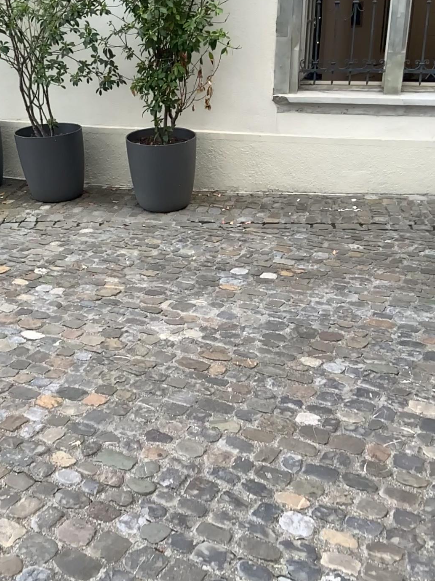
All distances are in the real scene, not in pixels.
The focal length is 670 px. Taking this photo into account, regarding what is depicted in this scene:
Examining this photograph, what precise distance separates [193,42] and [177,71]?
0.29m

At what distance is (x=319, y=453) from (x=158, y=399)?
2.27 feet

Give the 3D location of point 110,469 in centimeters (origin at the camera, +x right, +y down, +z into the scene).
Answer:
(-37, 62, 230)

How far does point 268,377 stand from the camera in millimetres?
2833

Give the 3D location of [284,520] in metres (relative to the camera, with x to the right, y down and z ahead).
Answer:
(0.20, 0.70, 2.05)

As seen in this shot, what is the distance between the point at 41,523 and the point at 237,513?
0.61 m

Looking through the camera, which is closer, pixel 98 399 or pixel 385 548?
pixel 385 548

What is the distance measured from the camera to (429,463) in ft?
7.53

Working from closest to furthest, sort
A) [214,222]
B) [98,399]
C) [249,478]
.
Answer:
[249,478]
[98,399]
[214,222]

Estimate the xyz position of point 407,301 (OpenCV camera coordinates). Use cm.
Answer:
(98, 6, 349)

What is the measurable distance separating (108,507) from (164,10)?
3.53 m

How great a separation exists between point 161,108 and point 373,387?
296 centimetres

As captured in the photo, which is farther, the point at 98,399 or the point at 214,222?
the point at 214,222

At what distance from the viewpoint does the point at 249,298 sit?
358cm

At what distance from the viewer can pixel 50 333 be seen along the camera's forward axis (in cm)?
324

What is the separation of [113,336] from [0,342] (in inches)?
21.2

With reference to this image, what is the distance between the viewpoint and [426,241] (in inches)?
172

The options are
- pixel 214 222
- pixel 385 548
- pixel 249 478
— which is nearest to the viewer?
pixel 385 548

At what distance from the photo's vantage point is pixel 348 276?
12.6 ft

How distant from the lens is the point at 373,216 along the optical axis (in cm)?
497

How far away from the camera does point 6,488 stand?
221cm

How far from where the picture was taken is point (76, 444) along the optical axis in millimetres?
2428
